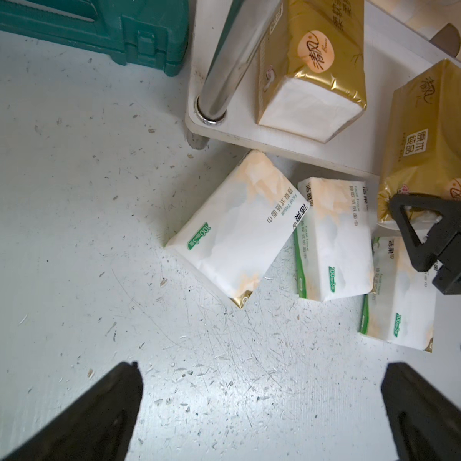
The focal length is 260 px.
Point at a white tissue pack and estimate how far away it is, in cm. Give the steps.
Pixel: (229, 242)
Endpoints: (200, 279), (289, 181)
Span in pixels = √((289 - 200)² + (279 - 181)²) = 132 px
Real span ≈ 13.1 cm
Distance = focal length × real span / span in pixels = 260 × 13.1 / 132 = 25.8 cm
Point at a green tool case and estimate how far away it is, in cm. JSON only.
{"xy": [137, 31], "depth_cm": 23.3}
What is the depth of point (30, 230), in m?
0.223
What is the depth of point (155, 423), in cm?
24.7
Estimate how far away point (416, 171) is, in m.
0.258
